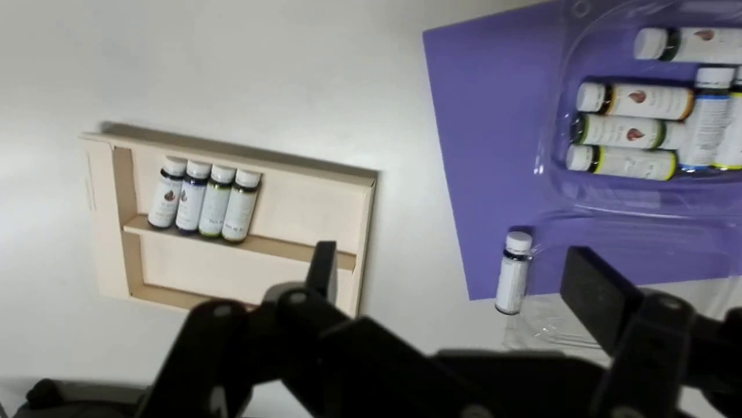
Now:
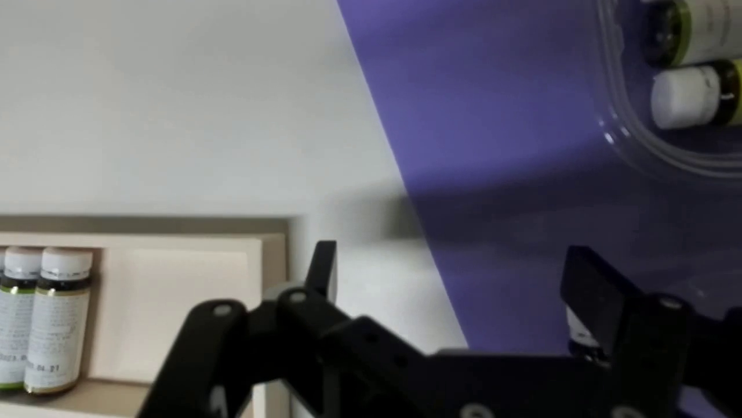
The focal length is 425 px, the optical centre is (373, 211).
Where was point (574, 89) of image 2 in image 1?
[536, 135]
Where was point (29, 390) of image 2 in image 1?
[225, 238]
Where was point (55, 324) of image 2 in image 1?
[243, 208]
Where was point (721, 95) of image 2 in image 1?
[592, 161]
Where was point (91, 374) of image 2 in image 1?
[251, 232]
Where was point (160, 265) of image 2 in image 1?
[300, 183]
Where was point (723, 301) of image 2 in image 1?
[572, 239]
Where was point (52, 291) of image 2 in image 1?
[241, 191]
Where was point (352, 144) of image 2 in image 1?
[420, 139]
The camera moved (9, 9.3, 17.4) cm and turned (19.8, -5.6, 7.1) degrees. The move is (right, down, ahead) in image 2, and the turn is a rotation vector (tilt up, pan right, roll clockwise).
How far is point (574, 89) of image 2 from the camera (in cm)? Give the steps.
Match in image 1: (536, 135)
Lens distortion: small
Corrected for the turn = (536, 135) rotated by (-19.8, 5.6, -7.1) degrees = (582, 260)
Shift in y = 260 - 89 = 171 px
Pixels from centre = 260 - 211 = 49 px
Depth = (focal length * move down - pixels from centre * move ahead) / shift = (425 * 9.3 - 49 * 17.4) / 171 = (3952.5 - 852.6) / 171 = 3099.9 / 171 = 18.1 cm
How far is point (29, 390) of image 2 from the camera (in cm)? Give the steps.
Match in image 1: (225, 238)
Lens distortion: small
Corrected for the turn = (225, 238) rotated by (-19.8, 5.6, -7.1) degrees = (273, 409)
Shift in x = 273 - 29 = 244 px
Pixels from centre = 273 - 373 = -100 px
Depth = (focal length * move right - pixels from centre * move ahead) / shift = (425 * 9 - (-100) * 17.4) / 244 = (3825 - (-1740)) / 244 = 5565 / 244 = 22.8 cm
